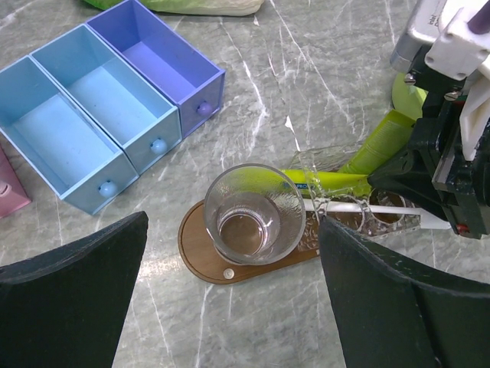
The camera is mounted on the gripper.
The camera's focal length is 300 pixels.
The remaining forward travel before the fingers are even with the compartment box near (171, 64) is 0.329 meters.
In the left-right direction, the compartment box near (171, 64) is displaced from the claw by 0.104 meters left.
